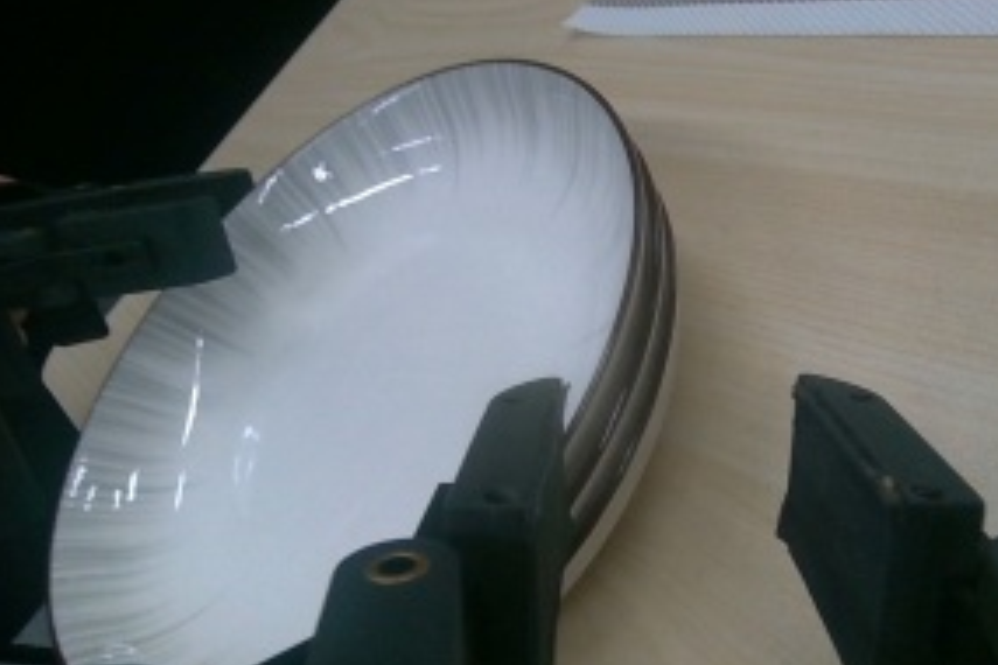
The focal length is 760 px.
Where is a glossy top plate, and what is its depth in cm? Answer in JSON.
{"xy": [271, 442], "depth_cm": 23.4}
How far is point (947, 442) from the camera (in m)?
0.148
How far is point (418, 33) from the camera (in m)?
0.378
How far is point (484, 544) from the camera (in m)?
0.076
